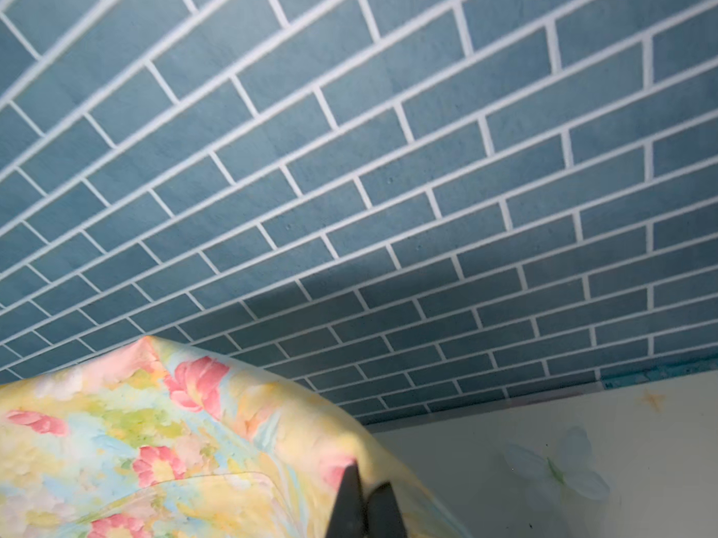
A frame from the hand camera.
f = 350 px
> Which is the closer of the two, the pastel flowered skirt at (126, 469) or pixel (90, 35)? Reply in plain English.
Of the pastel flowered skirt at (126, 469) and pixel (90, 35), the shallower in depth is the pastel flowered skirt at (126, 469).
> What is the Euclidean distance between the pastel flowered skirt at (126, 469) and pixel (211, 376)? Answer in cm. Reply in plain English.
The real-world distance between the pastel flowered skirt at (126, 469) and pixel (211, 376) is approximately 12.2 centimeters.
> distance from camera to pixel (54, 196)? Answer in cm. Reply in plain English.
Pixel (54, 196) is at a depth of 40.9 centimeters.
